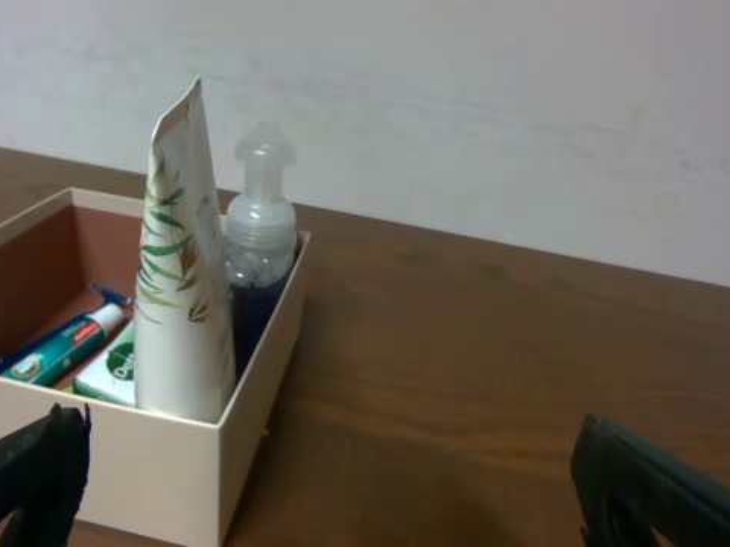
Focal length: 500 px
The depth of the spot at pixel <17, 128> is 60 centimeters.
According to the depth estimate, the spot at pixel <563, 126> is 54 centimeters from the camera.
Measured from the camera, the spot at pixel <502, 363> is 41 centimeters away.
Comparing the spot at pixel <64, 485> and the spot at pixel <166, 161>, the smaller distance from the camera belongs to the spot at pixel <64, 485>.
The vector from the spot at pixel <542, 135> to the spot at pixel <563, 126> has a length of 2 centimeters.
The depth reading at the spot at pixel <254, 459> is 29 centimeters.
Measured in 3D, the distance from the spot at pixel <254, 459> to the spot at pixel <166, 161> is 21 centimeters.
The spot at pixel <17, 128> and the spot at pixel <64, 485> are 69 centimeters apart.
